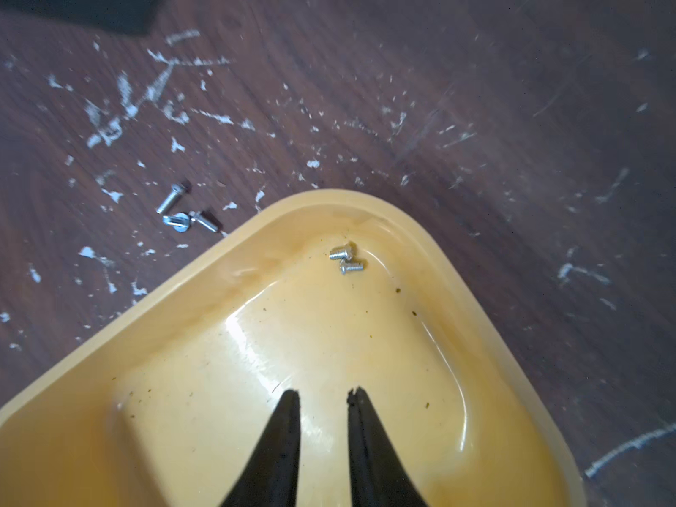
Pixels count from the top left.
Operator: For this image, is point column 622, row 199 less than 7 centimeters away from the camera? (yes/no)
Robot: No
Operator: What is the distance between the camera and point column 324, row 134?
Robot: 17.4 centimeters or so.
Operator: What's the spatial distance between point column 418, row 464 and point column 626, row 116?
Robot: The distance is about 20.7 centimeters.
